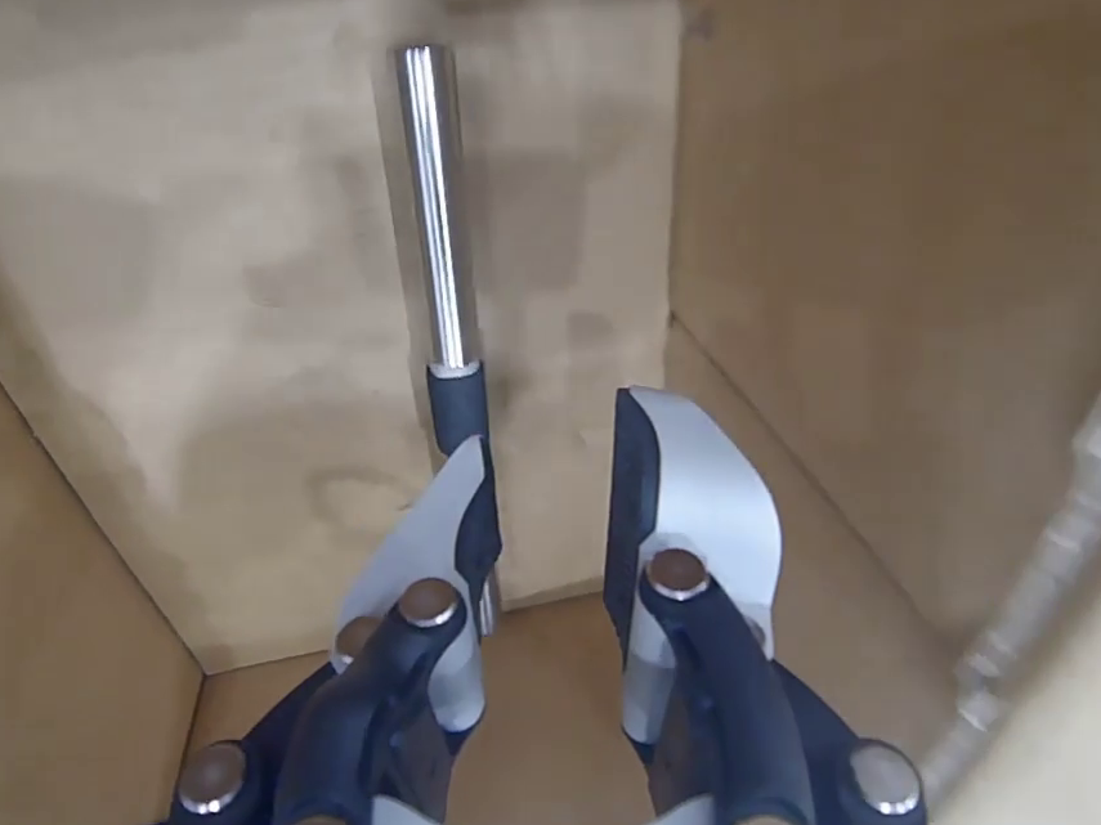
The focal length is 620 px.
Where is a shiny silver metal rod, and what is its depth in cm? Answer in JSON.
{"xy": [423, 68], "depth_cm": 14.7}
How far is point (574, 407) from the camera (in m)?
0.238
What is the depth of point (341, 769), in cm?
6.6
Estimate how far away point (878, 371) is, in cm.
11.6
